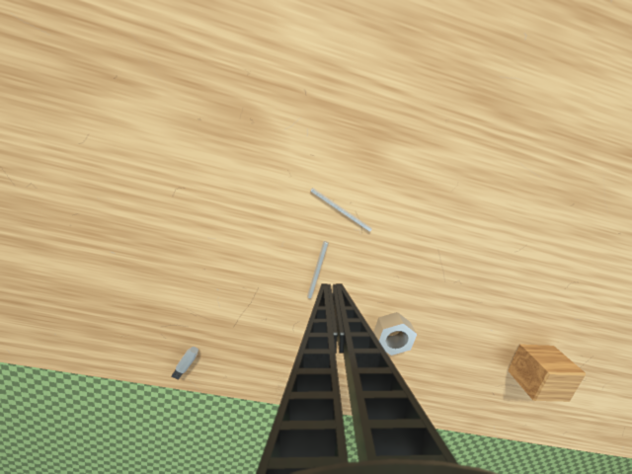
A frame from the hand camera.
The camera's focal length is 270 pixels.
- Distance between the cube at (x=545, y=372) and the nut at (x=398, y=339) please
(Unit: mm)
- about 131 millimetres
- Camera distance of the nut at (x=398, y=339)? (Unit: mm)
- about 254 millimetres
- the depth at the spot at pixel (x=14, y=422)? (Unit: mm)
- about 1162 millimetres
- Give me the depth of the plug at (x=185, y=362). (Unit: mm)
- about 252 millimetres
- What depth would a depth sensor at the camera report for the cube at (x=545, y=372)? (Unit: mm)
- about 239 millimetres
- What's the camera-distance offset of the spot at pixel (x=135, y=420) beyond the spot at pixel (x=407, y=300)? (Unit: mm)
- about 934 millimetres
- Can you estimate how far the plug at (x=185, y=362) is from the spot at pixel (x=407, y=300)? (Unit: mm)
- about 218 millimetres
